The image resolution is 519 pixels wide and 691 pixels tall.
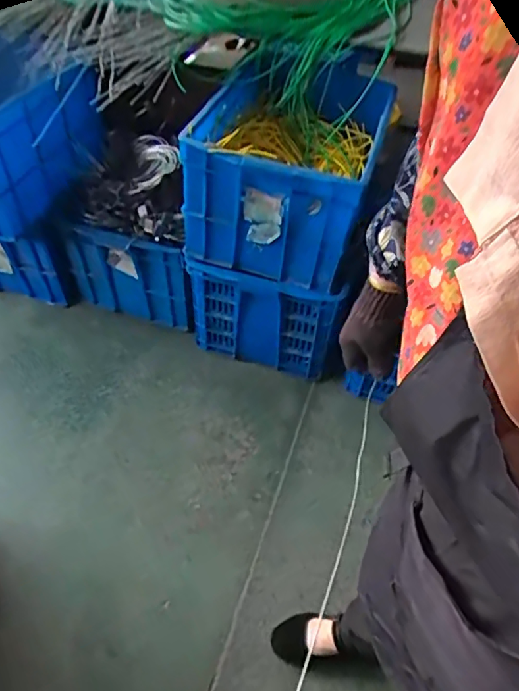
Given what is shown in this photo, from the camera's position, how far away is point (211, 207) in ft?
3.541

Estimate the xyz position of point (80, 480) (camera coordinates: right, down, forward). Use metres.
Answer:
(-0.417, 0.314, 1.198)

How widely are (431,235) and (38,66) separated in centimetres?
105.3

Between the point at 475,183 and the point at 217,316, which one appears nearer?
the point at 475,183

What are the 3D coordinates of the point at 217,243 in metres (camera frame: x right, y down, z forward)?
(-0.094, -0.229, 1.154)

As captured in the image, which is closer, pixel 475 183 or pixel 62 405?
pixel 475 183

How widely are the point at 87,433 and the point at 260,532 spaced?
1.594 feet

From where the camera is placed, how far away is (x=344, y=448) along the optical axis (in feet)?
4.329

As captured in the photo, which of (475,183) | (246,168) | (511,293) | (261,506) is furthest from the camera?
(261,506)

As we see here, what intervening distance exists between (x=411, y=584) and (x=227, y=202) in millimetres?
821

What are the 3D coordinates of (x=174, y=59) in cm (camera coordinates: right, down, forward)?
(-18.6, -62.4, 111.9)

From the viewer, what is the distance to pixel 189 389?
54.34 inches

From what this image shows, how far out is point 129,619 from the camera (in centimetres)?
105.2

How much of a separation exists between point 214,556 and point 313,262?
27.45 inches

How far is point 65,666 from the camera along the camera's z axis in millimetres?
983

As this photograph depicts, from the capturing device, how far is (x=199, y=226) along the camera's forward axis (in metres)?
1.136

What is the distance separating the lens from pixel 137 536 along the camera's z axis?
1143mm

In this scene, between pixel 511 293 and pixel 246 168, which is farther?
pixel 246 168

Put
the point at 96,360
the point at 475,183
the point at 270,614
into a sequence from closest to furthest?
the point at 475,183
the point at 270,614
the point at 96,360

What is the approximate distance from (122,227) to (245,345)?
44.2 centimetres

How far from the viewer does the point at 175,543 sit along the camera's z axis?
1.144 meters

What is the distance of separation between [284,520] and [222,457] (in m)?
0.213

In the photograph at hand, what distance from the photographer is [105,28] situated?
1117 mm
